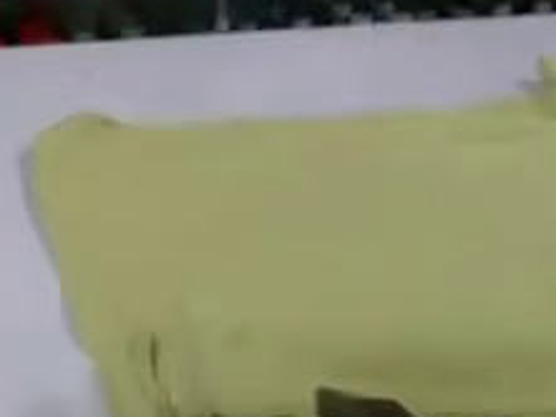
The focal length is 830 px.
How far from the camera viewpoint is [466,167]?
44.0 cm

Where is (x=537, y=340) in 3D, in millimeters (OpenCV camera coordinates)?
(90, 48, 325)

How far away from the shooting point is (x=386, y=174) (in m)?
0.43

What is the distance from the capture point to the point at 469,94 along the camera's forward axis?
529mm

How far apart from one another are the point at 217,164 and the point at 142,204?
0.182 ft

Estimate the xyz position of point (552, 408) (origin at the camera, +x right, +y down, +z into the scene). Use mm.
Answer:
(86, 65, 293)

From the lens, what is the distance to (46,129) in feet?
1.38

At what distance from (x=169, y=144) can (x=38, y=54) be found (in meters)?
0.15

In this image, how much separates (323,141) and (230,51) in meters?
0.14

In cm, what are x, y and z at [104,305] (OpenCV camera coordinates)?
(-6.5, 3.6, 30.6)

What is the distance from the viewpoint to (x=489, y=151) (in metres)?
0.46

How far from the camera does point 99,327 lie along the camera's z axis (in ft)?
0.96

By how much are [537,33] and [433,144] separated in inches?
8.81

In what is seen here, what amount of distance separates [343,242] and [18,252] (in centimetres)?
13.7

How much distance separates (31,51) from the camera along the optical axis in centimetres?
52.1

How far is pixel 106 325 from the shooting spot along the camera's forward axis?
11.62 inches

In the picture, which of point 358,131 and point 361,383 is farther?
point 358,131

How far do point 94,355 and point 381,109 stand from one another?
0.875ft

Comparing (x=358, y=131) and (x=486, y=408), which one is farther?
(x=358, y=131)

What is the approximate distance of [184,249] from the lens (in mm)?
346

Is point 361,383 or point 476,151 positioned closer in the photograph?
point 361,383
